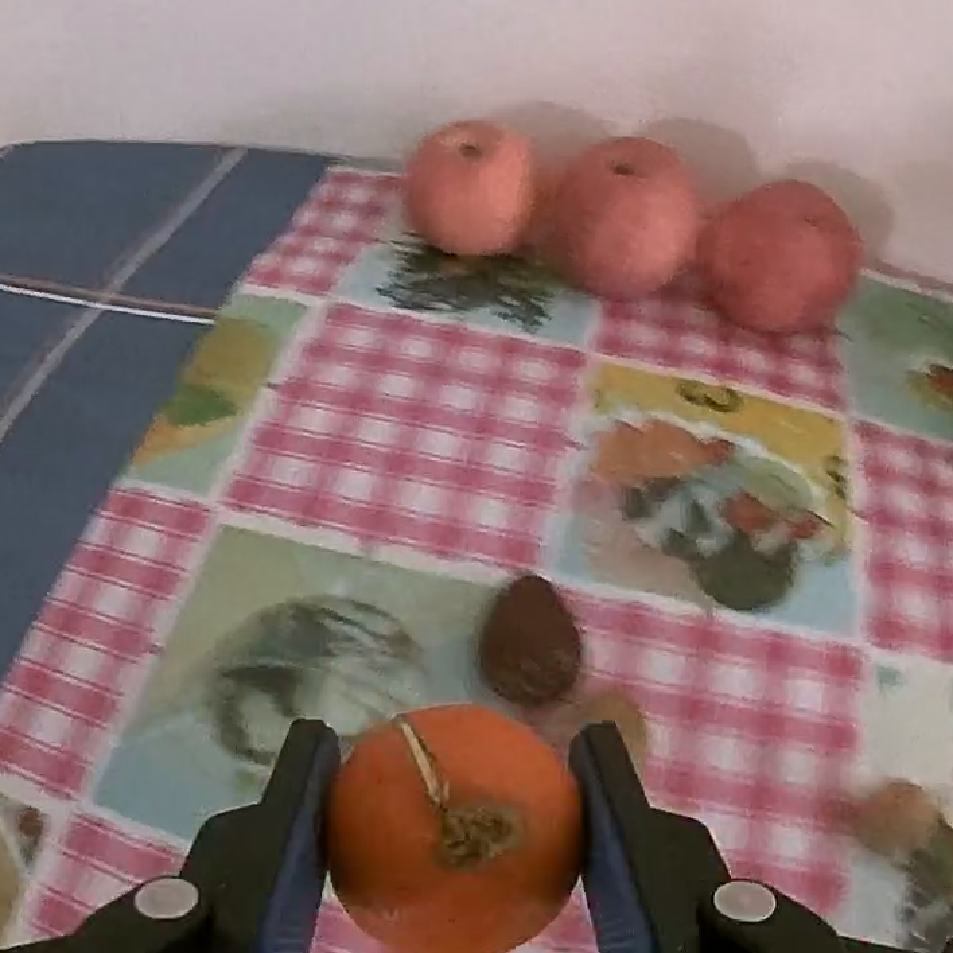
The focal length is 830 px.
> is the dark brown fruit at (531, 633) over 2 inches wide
No.
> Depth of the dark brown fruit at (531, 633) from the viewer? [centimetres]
24.7 centimetres.
